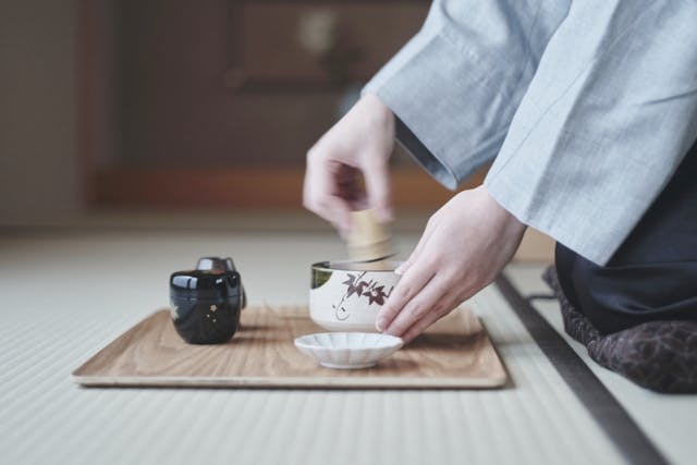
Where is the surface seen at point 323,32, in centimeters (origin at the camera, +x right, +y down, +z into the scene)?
(-18, -145, 643)

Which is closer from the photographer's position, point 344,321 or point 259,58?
point 344,321

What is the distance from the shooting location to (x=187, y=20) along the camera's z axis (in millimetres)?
6359

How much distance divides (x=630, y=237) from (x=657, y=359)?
0.20 meters

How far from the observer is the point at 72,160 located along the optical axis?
5.28 metres

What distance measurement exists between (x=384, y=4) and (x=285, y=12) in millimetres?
724

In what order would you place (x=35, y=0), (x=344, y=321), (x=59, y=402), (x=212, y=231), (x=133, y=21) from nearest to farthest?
(x=59, y=402)
(x=344, y=321)
(x=212, y=231)
(x=35, y=0)
(x=133, y=21)

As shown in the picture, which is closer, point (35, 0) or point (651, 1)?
point (651, 1)

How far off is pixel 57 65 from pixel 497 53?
416 centimetres

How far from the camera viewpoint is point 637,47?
1.12 meters

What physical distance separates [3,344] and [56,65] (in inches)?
157

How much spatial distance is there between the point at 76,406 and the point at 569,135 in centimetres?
67

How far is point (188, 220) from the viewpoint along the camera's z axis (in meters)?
4.30

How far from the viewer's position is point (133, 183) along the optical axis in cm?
573

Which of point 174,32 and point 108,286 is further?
point 174,32

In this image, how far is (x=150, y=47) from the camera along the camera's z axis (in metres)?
6.34

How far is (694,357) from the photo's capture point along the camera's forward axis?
1023 millimetres

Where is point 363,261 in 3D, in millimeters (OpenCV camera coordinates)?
(22, 44, 1316)

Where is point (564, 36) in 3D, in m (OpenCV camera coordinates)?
(0.28, -0.26, 1.16)

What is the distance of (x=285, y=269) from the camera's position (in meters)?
2.51

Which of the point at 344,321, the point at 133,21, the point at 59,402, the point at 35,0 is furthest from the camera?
the point at 133,21

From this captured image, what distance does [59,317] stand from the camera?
163 cm

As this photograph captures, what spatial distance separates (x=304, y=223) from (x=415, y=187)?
1673 mm
